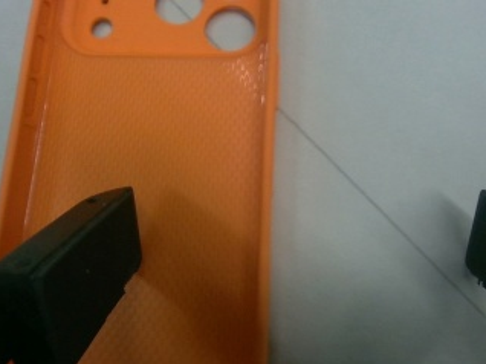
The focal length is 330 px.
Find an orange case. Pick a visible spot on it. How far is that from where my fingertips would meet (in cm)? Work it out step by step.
Where the fingertips would meet: at (297, 202), depth ~ 11.2 cm
Orange case: at (144, 113), depth ~ 10.6 cm
Forward = object depth - fingertip depth = 10.6 - 11.2 = -0.6 cm
Right of the fingertips ~ -4.9 cm
Down from the fingertips ~ -2.9 cm
Distance = sqrt(forward**2 + right**2 + down**2) = sqrt((-0.6)**2 + (-4.9)**2 + (-2.9)**2) = 5.7 cm
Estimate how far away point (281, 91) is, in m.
0.109
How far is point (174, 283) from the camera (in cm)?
9.0
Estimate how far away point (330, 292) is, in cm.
9.6
